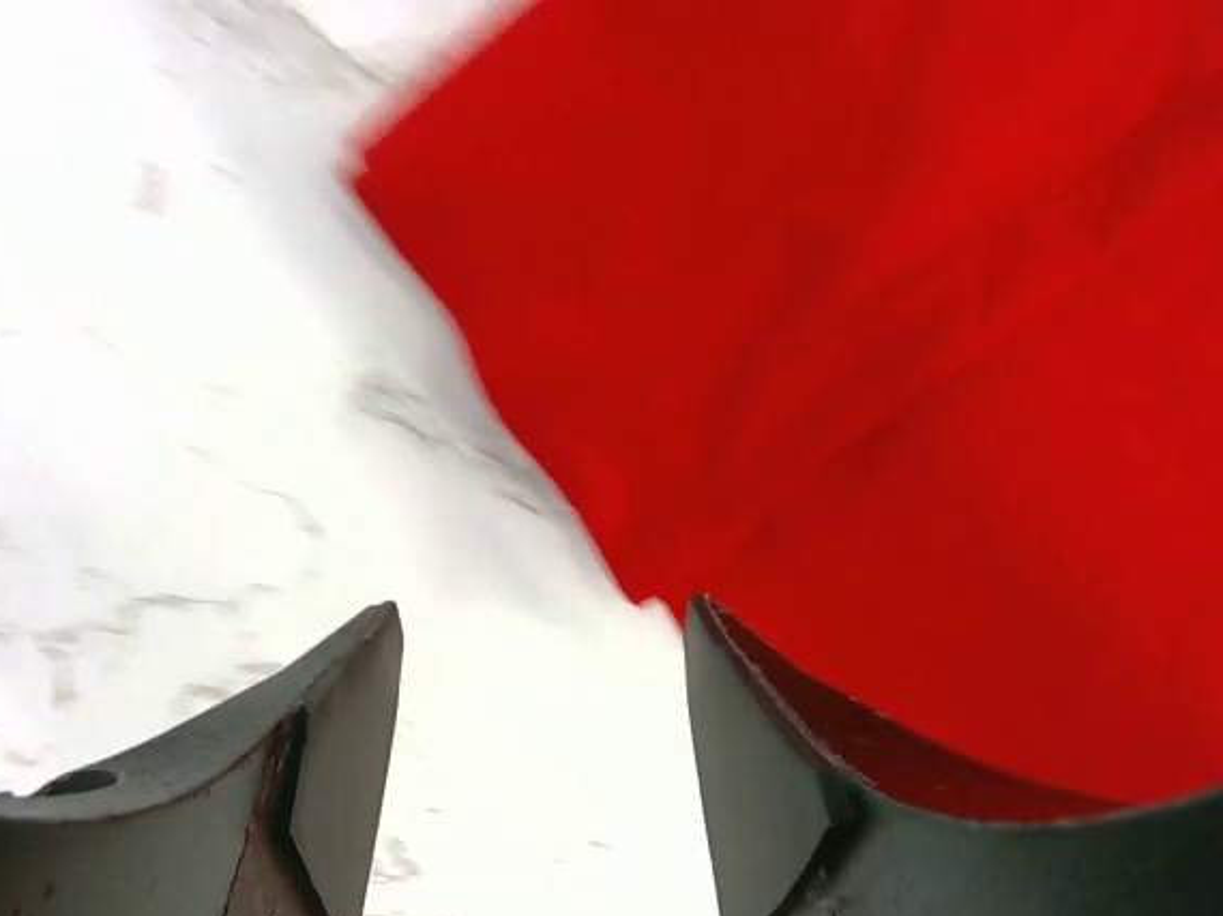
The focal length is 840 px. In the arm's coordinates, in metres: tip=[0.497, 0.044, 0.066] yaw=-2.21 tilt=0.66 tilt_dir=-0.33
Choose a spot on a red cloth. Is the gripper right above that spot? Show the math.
Red cloth: at (833, 290)
Going straight down, the gripper lands at: (594, 540)
Gap right in the image ≈ 0.051 m
Gap up in the image ≈ 0.058 m
Image right, in the arm's axes = (cos(yaw), sin(yaw)) = (cos(-2.21), sin(-2.21)) = (-0.597, -0.803)
Image up, in the arm's axes = (-sin(yaw), cos(yaw)) = (0.803, -0.597)
Move = gap right × image right + gap up × image up = 0.051 × (-0.597, -0.803) + 0.058 × (0.803, -0.597) = (0.016, -0.076) m
Target = tip + move = (0.497, 0.044) + (0.016, -0.076) = (0.513, -0.032) m
Length of the move = √(0.016² + (-0.076)²) = 0.078 m
Lined up (within 0.02 m)? 0.078 ≥ 0.02, so no
